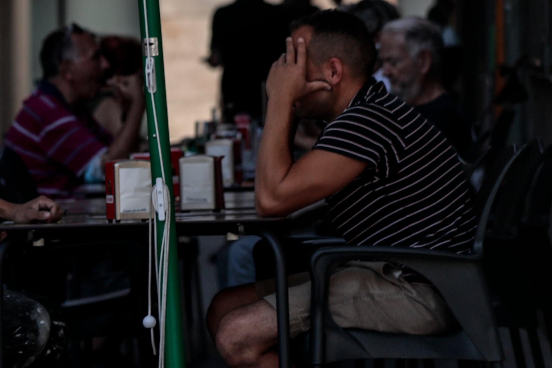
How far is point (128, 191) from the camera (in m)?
10.258
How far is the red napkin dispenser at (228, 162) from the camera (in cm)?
1388.3
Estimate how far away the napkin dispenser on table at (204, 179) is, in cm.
1098.4
